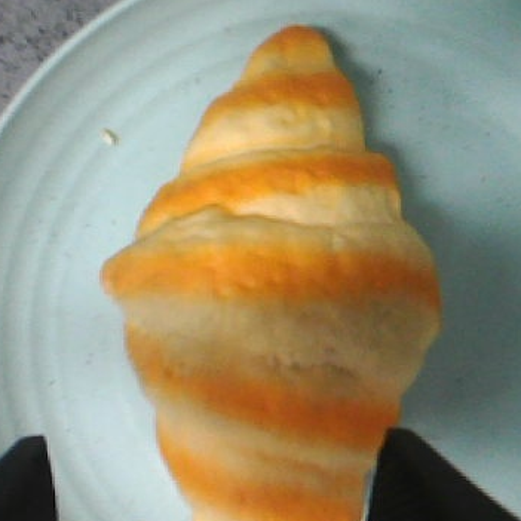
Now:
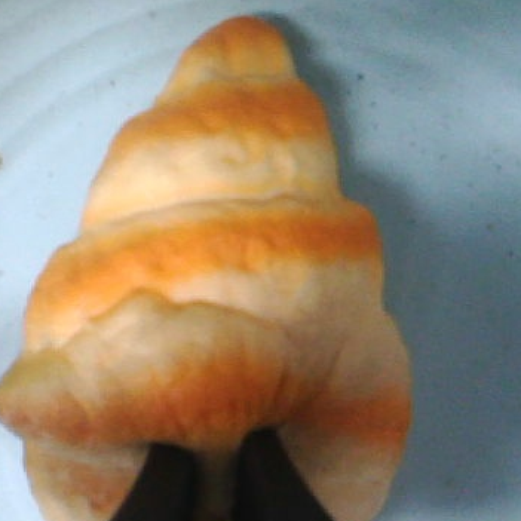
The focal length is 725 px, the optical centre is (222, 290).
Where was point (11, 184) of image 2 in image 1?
[123, 156]
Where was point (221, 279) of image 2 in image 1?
[282, 196]
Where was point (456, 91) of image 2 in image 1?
[454, 80]
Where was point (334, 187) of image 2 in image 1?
[360, 141]
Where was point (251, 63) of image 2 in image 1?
[300, 57]
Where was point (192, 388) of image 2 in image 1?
[262, 263]
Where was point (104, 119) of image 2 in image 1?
[192, 108]
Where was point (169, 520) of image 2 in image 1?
on the gripper
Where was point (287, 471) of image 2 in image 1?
on the gripper
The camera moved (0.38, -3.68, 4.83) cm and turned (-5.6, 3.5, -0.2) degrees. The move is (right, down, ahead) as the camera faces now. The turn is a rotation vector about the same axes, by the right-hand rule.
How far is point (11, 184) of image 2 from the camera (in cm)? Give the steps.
Match in image 1: (123, 156)
Lens distortion: small
Corrected for the turn = (123, 156) rotated by (5.6, -3.5, 0.2) degrees = (75, 79)
Shift in y = 79 - 184 = -105 px
Pixels from centre = 79 - 290 = -211 px
Depth = (focal length × move down - pixels from centre × move ahead) / shift = (725 × (-3.68) - (-211) × 4.83) / (-105) = (-2668 - (-1019.13)) / (-105) = -1648.87 / (-105) = 15.7 cm
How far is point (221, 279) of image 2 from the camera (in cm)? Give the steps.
Match in image 1: (282, 196)
Lens distortion: small
Corrected for the turn = (282, 196) rotated by (5.6, -3.5, 0.2) degrees = (239, 123)
Shift in y = 123 - 279 = -156 px
Pixels from centre = 123 - 290 = -167 px
Depth = (focal length × move down - pixels from centre × move ahead) / shift = (725 × (-3.68) - (-167) × 4.83) / (-156) = (-2668 - (-806.61)) / (-156) = -1861.39 / (-156) = 11.9 cm
